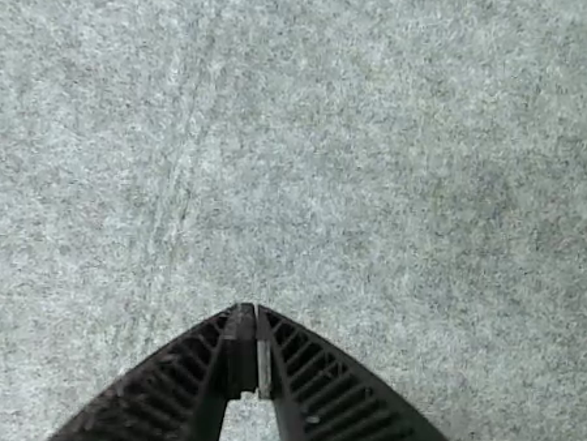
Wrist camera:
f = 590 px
camera to point (536, 28) distance pls
(Unit: mm) -> 231 mm
How far away from the viewer does point (492, 307) sit in mm? -> 239 mm
How far away from the viewer does point (429, 338) sit in mm? -> 241 mm
What distance separates point (299, 170) from the camera in mm? -> 239 mm
I want to know how far point (574, 123) is from the camera. (Unit: mm) -> 232 mm
At what distance from the camera does point (445, 300) appear in mm? -> 240 mm
I'd like the distance from the camera to point (65, 161). (Unit: mm) -> 244 mm
Please give distance of point (429, 338) from point (492, 307). (Unit: mm) -> 28 mm
